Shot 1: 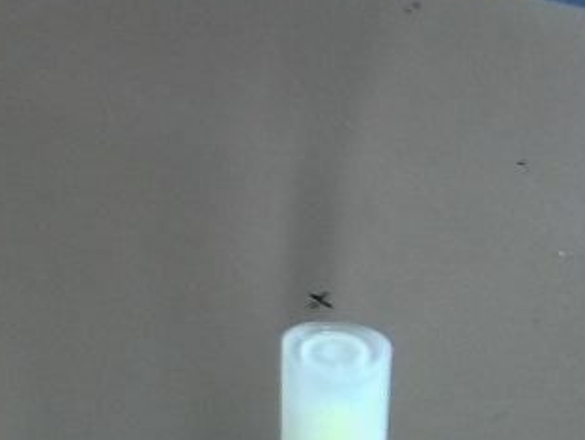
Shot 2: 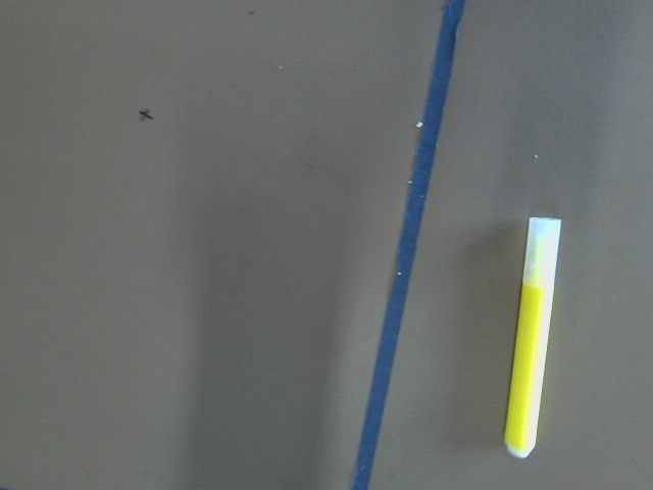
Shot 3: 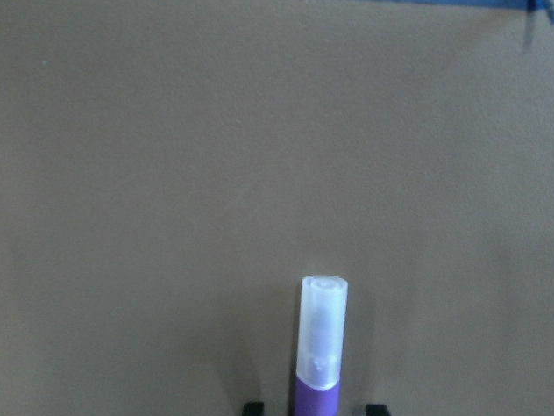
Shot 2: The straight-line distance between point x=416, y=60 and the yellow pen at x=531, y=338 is 16.2 centimetres.
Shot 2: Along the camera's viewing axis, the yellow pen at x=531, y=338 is 25.6 centimetres out.
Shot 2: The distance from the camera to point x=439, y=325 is 26.9 centimetres.
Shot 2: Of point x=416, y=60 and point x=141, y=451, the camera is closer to point x=416, y=60.
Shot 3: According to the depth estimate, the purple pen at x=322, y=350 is 13.7 centimetres from the camera.
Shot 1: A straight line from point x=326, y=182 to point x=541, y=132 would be 7.8 centimetres long.
